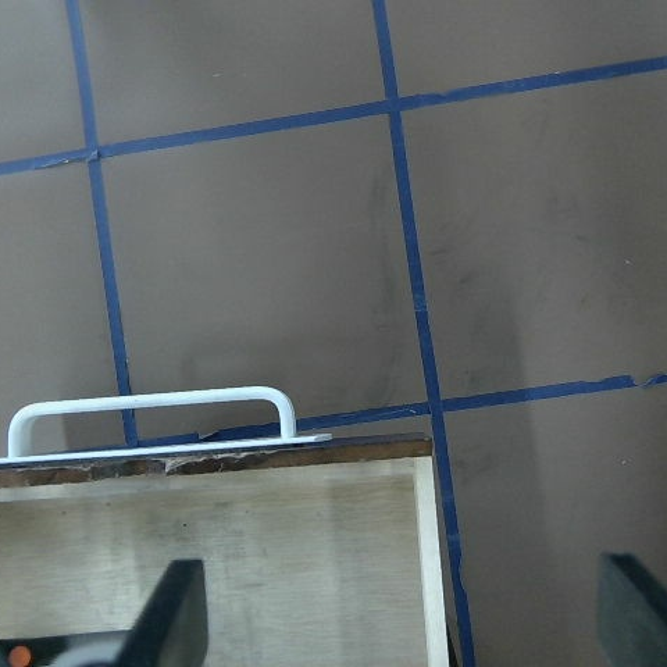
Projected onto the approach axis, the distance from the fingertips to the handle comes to 9 inches.
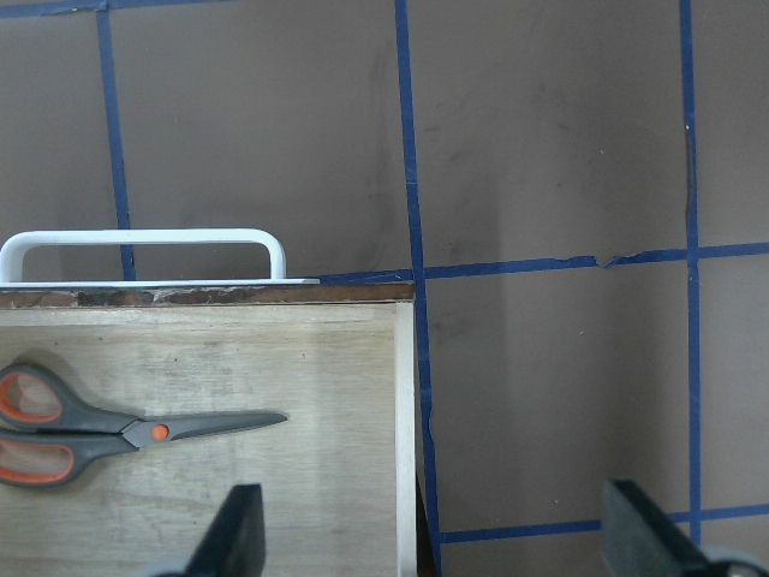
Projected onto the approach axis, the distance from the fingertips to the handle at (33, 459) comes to 7 inches.
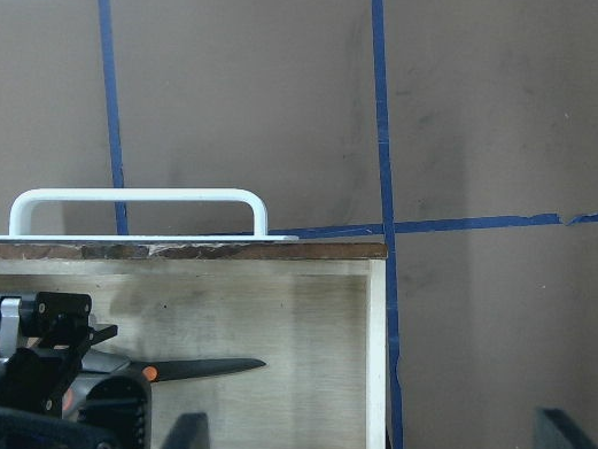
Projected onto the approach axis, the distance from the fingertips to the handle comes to 8 inches.
